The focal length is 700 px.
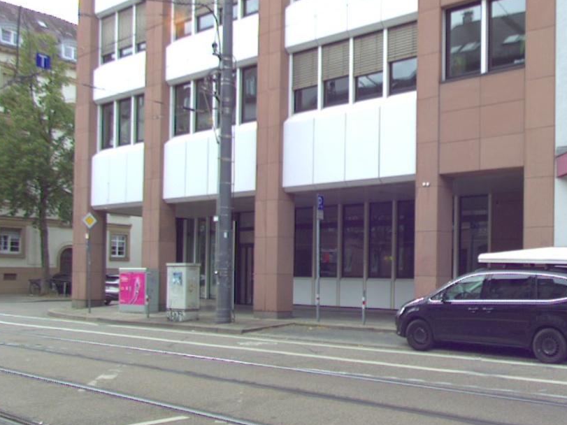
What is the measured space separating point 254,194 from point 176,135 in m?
5.02

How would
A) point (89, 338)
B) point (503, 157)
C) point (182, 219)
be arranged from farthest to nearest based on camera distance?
point (182, 219) > point (89, 338) > point (503, 157)

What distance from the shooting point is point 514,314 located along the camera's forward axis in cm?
1239

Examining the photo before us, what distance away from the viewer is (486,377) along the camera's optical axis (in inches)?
395

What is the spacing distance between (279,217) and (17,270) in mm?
31114

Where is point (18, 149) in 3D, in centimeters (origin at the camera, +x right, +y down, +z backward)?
(-1422, -326, -4058)

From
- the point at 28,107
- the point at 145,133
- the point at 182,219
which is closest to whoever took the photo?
the point at 145,133

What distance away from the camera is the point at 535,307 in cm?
1207

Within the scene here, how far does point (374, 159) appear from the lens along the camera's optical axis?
60.6 ft

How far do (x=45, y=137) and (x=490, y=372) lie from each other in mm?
37074

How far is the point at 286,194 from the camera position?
69.1ft

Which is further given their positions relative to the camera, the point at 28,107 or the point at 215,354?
the point at 28,107

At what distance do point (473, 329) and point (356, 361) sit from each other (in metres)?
2.50

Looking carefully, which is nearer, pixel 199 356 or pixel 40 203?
pixel 199 356

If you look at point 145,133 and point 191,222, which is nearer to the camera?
point 145,133

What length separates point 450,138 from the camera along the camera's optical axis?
16.7 meters

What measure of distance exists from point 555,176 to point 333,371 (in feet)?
23.8

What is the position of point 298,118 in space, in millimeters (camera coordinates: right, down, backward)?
(518, -2684, -20930)

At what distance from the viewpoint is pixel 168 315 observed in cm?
2122

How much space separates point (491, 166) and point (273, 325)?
753 cm

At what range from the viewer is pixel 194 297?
20975mm

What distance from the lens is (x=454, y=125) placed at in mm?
16627

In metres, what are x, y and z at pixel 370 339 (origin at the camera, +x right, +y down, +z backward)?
(2.11, 2.95, -16.41)
